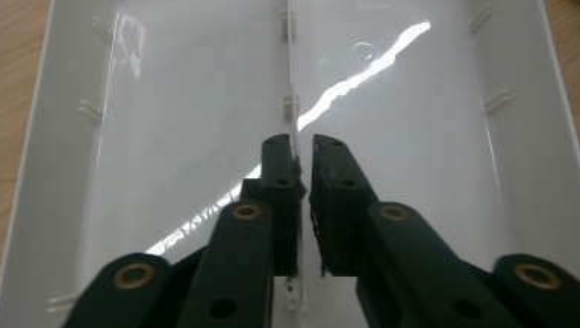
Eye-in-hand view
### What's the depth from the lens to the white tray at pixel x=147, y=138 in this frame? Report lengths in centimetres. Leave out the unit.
13.4

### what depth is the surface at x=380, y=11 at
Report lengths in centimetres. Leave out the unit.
15.1

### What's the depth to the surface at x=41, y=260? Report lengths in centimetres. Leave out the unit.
9.5

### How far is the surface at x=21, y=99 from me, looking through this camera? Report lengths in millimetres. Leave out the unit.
136

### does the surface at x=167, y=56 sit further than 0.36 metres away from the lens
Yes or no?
No.

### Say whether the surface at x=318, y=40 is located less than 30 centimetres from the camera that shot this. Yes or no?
Yes.

